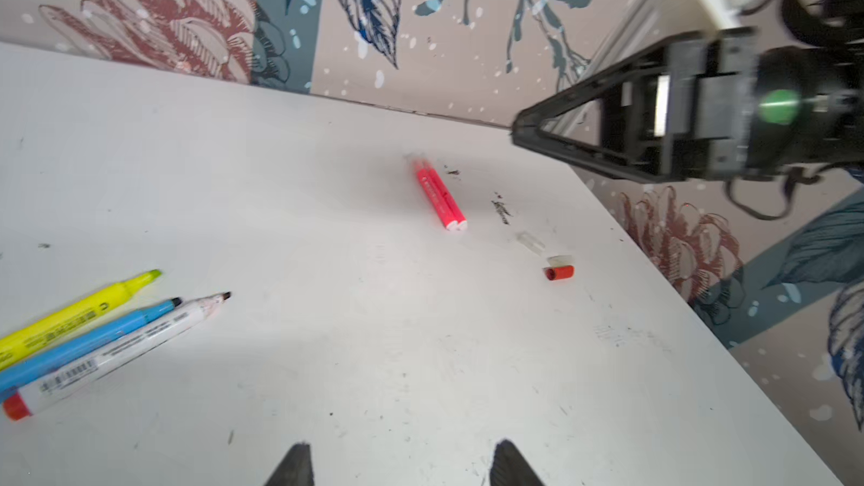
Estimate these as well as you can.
Where would you grab the red cap at pixel (17, 410), its left or right side, to pull it in toward the middle of the image? Answer in JSON.
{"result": "right"}

Say the yellow pen at pixel (31, 338) is blown rightward. Does it drift toward the middle or the edge of the image? Answer in JSON.
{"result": "the middle"}

Going by the picture, should the red cap at pixel (17, 410) be shifted right or left to make it more off-centre? Answer in JSON.
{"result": "left"}

If you push the yellow pen at pixel (31, 338) sideways from its right side, as seen from the camera, does it move away from the gripper or toward the gripper? Answer in JSON.
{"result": "away from the gripper"}

